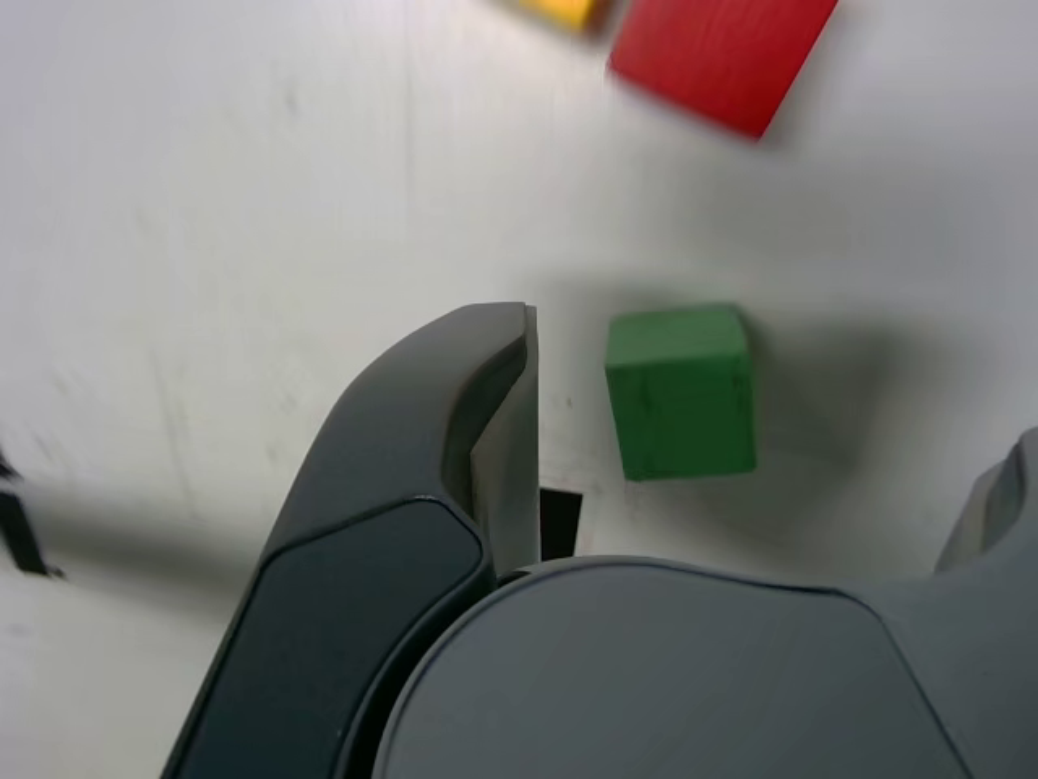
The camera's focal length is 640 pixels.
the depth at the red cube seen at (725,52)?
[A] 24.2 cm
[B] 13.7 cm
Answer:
[B] 13.7 cm
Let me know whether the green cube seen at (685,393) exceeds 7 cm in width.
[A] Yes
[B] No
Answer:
[B] No
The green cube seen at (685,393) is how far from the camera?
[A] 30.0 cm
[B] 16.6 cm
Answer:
[B] 16.6 cm
